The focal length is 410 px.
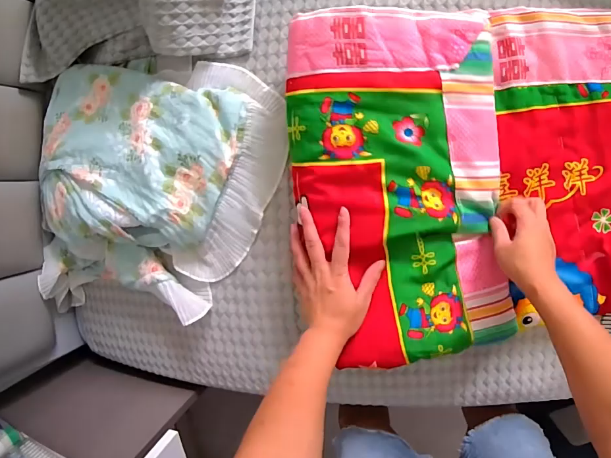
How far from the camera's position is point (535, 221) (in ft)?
1.469

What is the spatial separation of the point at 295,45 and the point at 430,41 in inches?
7.04

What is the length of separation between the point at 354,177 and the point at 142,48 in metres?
0.452

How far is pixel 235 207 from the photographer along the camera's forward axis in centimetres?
62.6

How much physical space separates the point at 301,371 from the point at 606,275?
0.448 metres

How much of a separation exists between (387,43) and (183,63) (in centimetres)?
35.5

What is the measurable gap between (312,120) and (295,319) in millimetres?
313

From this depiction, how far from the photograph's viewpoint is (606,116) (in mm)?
438

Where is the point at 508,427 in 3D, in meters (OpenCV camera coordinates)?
(0.315, 0.347, 0.566)

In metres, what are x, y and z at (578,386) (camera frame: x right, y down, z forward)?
(0.250, 0.161, 0.306)

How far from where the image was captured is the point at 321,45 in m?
0.475

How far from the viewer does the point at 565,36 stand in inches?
17.66

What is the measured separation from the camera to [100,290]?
74.7 cm

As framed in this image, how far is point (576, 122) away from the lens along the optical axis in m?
0.462

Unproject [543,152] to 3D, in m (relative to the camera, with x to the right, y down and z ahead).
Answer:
(0.321, -0.107, 0.481)

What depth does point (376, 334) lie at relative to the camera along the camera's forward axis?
20.13 inches

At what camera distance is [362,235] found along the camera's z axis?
1.708 feet

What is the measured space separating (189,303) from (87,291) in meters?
0.310
